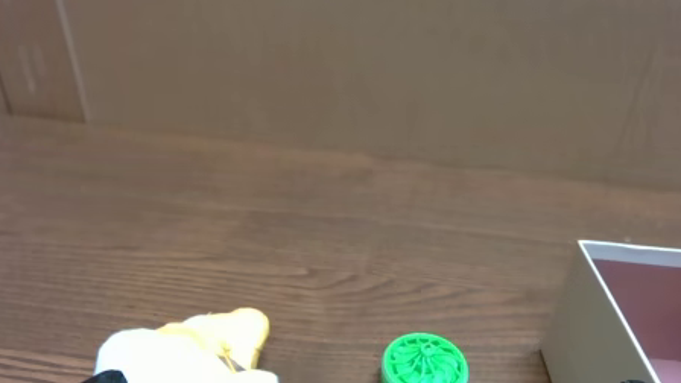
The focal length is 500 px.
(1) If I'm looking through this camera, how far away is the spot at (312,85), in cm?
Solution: Roughly 59.4 centimetres
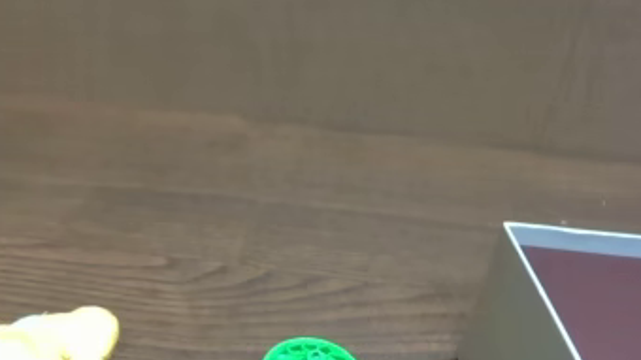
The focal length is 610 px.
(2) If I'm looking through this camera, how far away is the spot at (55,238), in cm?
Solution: Roughly 39.8 centimetres
